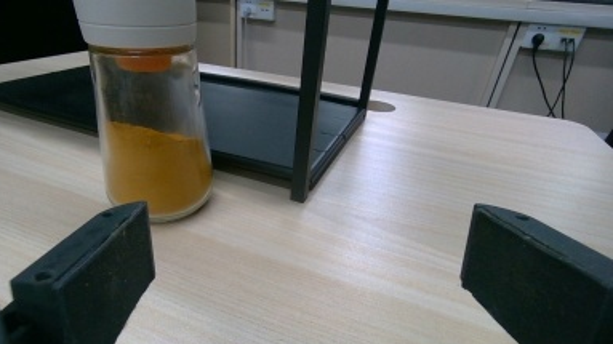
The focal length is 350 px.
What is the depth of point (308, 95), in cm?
23.1
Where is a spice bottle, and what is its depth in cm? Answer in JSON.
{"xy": [140, 31], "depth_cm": 19.1}
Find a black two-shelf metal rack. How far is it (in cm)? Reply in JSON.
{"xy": [282, 128], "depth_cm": 37.5}
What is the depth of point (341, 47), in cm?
151.3
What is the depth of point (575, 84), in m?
1.250
